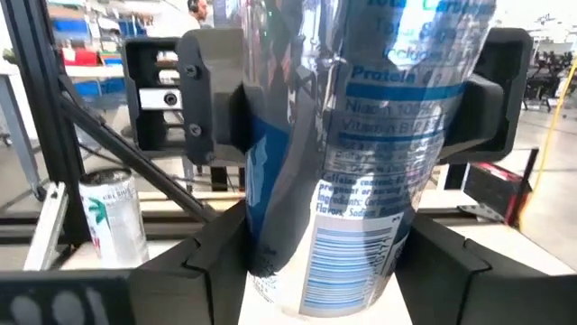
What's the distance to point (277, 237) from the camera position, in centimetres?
That's 8.0 cm.
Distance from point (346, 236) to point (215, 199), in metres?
~0.529 m
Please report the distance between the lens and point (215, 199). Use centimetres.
57.4 cm.
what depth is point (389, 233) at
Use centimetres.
I'd say 7.6 cm.
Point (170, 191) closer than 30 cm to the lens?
No.
